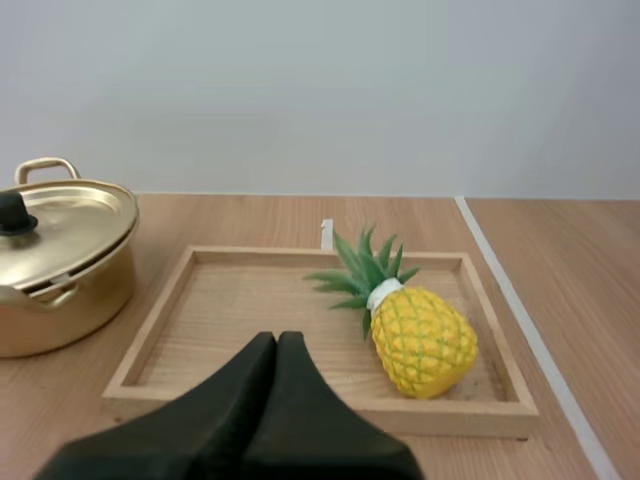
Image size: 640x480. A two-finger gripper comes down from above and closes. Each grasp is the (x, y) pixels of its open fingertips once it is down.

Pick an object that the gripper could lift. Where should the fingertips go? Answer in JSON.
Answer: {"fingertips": [[357, 343], [480, 351]]}

